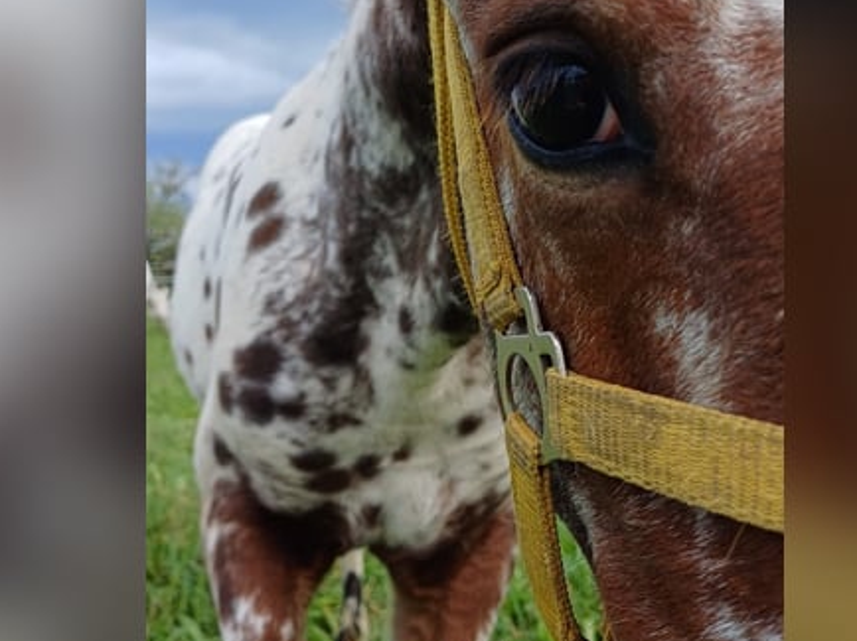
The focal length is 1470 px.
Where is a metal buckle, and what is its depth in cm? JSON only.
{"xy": [536, 363], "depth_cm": 49.9}
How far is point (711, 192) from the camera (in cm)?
42.6
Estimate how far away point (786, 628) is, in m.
0.413
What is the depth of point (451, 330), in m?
0.698
